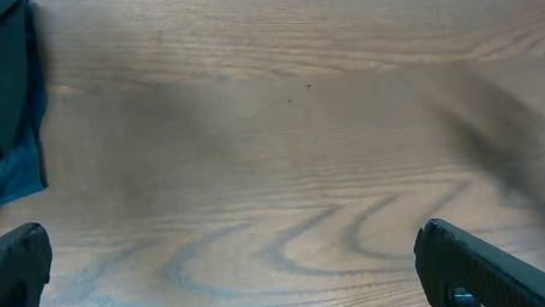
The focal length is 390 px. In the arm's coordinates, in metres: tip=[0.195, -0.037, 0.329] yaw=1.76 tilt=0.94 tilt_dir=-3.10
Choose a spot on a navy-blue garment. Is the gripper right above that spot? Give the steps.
Navy-blue garment: at (23, 170)
Spot straight below the gripper: (165, 285)
Gap right in the picture ≈ -0.153 m
Gap up in the picture ≈ 0.103 m
Picture right, in the arm's axes = (cos(yaw), sin(yaw)) = (cos(1.76), sin(1.76)) = (-0.188, 0.982)
Picture up, in the arm's axes = (-sin(yaw), cos(yaw)) = (-0.982, -0.188)
Move = gap right × picture right + gap up × picture up = -0.153 × (-0.188, 0.982) + 0.103 × (-0.982, -0.188) = (-0.072, -0.170) m
New position = tip + move = (0.195, -0.037) + (-0.072, -0.170) = (0.123, -0.207) m
Length of the move = √((-0.072)² + (-0.170)²) = 0.185 m
Lined up (within 0.02 m)? 0.185 ≥ 0.02, so no
